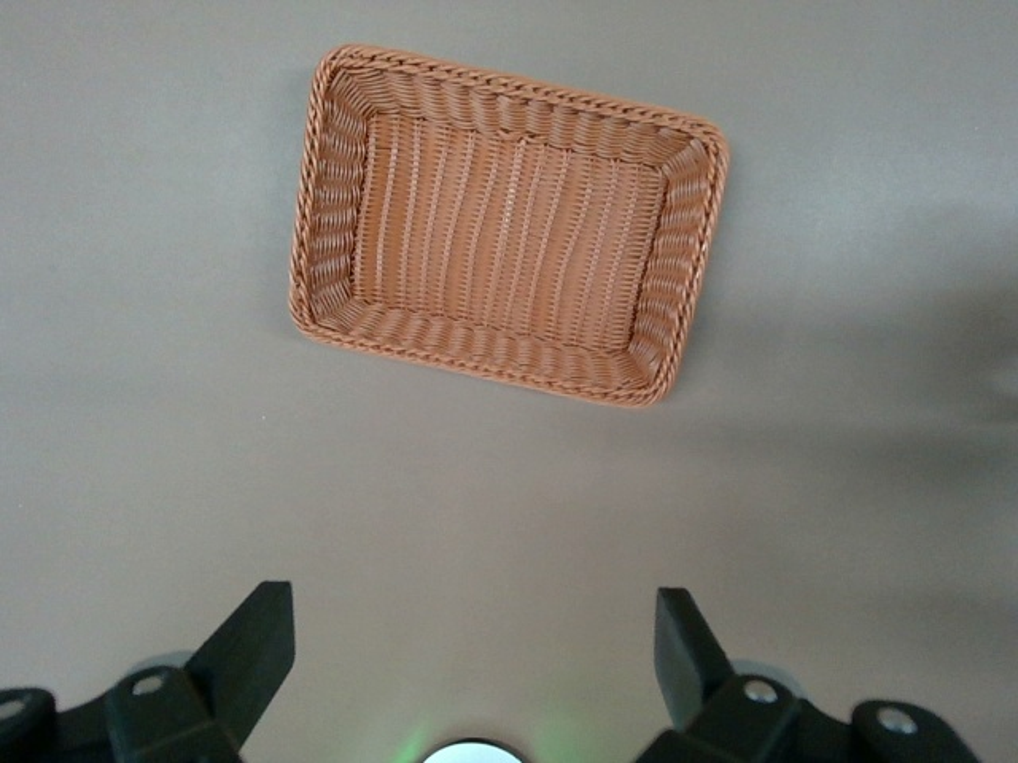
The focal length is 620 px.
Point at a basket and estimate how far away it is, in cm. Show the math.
Pixel: (506, 229)
Opposite edges: (300, 184), (701, 270)
Size in pixels = √((701 − 300)² + (270 − 184)²) = 410 px
True size ≈ 34.5 cm
Depth = focal length × true size / size in pixels = 620 × 34.5 / 410 = 52.2 cm
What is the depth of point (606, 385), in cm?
55.6
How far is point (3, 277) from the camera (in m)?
0.604
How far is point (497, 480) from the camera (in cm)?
63.5
